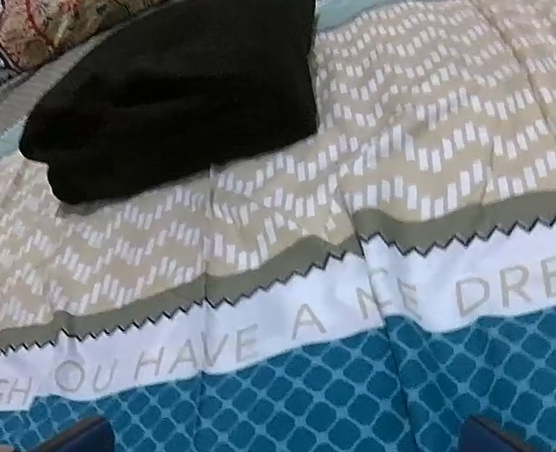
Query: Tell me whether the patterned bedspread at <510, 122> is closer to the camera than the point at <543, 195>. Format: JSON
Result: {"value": false}
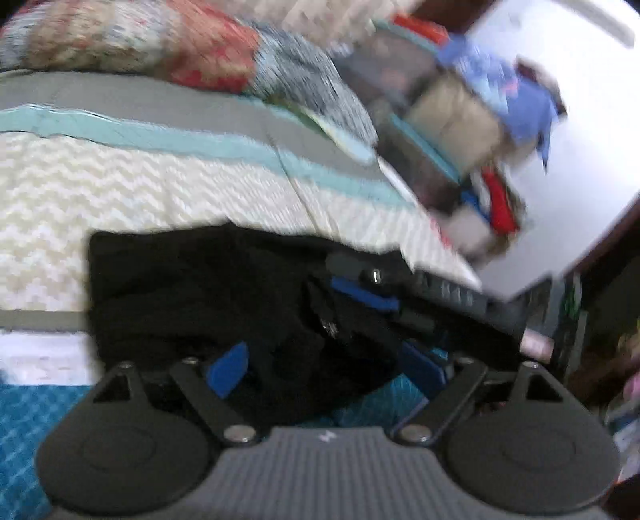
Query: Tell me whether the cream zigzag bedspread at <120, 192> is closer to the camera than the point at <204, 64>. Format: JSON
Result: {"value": true}
